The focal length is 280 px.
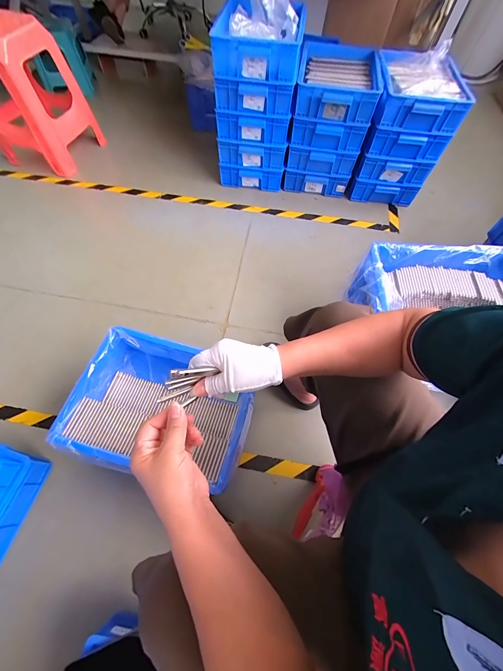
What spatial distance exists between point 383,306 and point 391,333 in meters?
0.338

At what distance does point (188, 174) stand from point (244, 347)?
127.2 cm

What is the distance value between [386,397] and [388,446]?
0.075 metres

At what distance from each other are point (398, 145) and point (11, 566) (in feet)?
5.829

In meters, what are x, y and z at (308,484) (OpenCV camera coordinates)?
(0.157, 0.409, 0.759)

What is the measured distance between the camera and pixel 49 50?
3.501 ft

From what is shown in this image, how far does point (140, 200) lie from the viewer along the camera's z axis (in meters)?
1.242

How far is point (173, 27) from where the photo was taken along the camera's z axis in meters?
1.839

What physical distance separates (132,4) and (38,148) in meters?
1.494

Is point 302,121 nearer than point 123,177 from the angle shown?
Yes

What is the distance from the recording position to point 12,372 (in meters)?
0.933

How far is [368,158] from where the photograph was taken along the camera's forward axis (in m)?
1.132

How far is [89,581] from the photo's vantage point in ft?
2.166

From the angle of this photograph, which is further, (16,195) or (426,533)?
(16,195)

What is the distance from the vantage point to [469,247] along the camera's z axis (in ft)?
2.504

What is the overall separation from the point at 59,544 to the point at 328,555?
0.679 m

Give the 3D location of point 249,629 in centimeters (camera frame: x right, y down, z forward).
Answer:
(-0.1, 26.4, 24.8)

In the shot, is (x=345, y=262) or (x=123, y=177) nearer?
(x=345, y=262)

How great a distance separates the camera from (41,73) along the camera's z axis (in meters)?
1.420

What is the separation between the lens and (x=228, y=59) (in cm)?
88.8

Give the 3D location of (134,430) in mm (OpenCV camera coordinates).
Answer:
(-280, 226, 660)

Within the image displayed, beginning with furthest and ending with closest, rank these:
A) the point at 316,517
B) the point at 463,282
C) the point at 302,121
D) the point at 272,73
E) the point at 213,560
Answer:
the point at 302,121 → the point at 272,73 → the point at 463,282 → the point at 316,517 → the point at 213,560

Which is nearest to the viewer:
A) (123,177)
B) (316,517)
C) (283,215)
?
(316,517)
